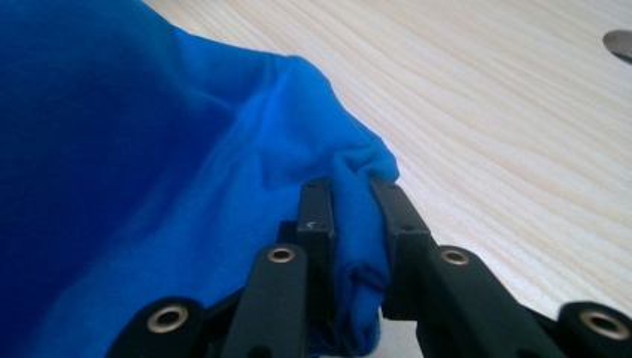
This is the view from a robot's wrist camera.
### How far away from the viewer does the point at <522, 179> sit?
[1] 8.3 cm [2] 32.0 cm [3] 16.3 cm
3

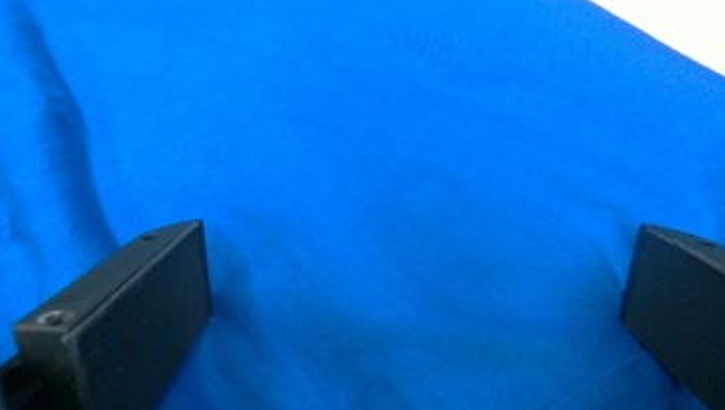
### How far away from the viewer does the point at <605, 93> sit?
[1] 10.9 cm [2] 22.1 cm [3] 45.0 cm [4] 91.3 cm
1

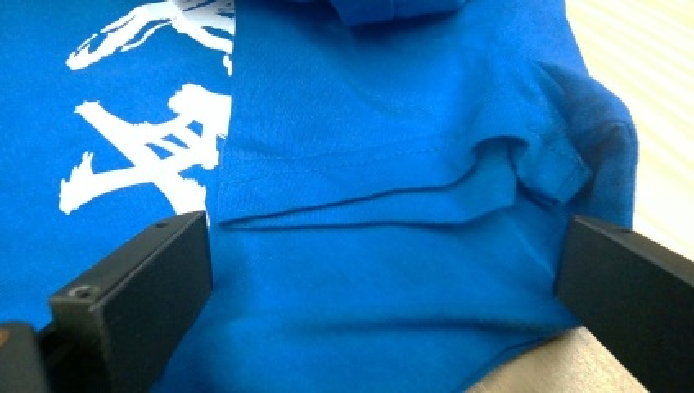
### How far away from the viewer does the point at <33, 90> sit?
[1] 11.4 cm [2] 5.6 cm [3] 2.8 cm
1

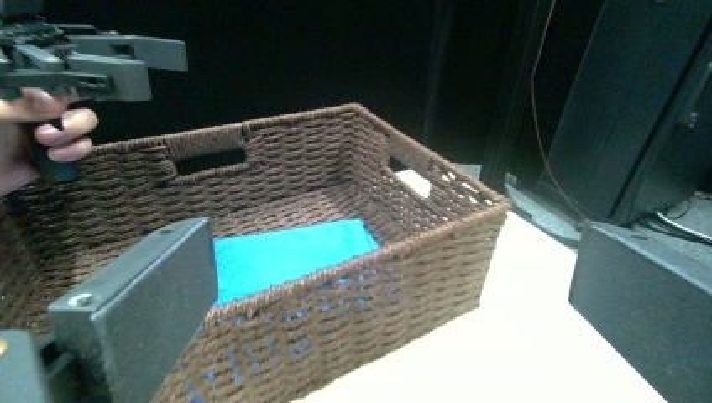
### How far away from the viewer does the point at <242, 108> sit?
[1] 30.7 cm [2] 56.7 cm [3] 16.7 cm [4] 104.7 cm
4

